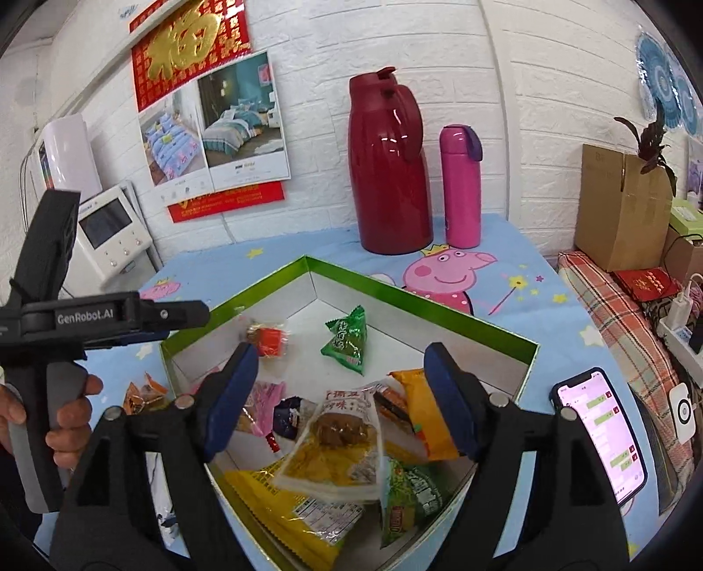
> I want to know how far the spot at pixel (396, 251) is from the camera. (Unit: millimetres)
Roughly 439 millimetres.
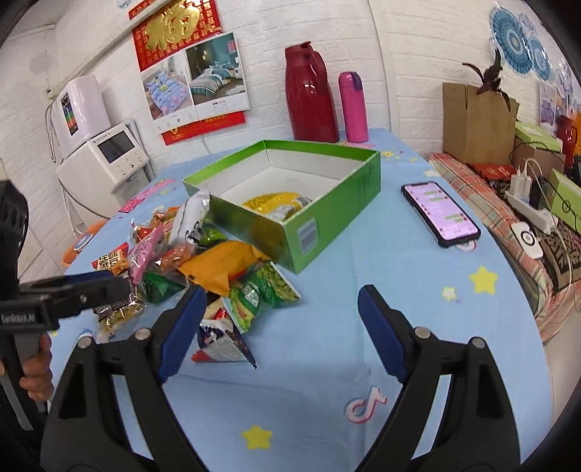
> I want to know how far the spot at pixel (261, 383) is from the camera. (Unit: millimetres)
Roughly 149 millimetres.
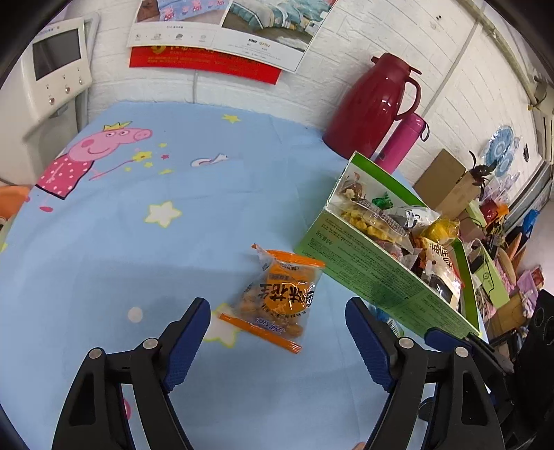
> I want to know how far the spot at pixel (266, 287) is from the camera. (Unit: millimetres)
Roughly 159 millimetres.
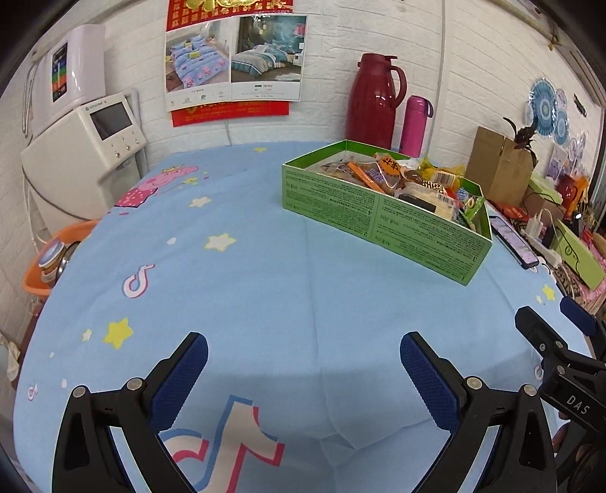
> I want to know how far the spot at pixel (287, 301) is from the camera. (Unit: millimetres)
Roughly 219 millimetres.
